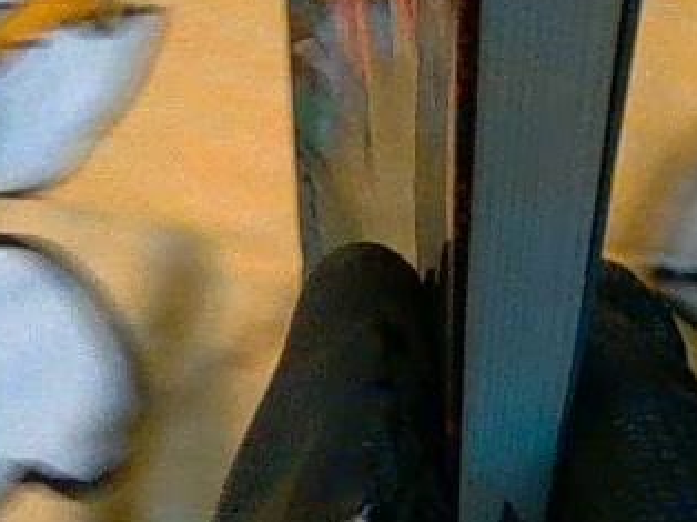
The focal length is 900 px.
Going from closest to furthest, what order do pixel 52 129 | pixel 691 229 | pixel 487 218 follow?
pixel 487 218, pixel 691 229, pixel 52 129

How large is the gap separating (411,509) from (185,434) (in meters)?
0.243

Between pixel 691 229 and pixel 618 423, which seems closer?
pixel 618 423

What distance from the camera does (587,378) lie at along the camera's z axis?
0.225 ft

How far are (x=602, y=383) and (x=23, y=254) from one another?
0.878ft

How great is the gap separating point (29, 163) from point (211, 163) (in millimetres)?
100

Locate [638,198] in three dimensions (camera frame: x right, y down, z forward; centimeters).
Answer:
(9.1, -1.9, 27.6)

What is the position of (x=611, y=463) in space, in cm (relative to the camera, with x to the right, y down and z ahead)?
(1.8, 1.4, 6.2)

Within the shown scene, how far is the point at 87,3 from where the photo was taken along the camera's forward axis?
466 millimetres

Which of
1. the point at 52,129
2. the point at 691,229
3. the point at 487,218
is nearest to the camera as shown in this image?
the point at 487,218

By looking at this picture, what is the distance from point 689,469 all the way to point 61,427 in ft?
0.777

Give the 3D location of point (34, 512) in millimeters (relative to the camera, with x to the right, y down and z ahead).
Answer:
(-89, 71, 265)

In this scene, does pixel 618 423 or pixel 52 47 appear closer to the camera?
pixel 618 423

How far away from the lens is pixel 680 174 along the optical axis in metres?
0.273

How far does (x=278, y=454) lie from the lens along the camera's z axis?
6.4 cm

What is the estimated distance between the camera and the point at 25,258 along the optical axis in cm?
30.2

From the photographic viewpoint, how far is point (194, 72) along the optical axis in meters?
0.386

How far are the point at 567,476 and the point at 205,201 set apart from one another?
27.8 cm

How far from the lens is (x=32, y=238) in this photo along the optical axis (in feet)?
1.010

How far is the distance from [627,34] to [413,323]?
2.9 centimetres

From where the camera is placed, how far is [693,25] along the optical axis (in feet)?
0.957

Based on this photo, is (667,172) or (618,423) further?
(667,172)

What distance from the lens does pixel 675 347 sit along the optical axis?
0.245 feet
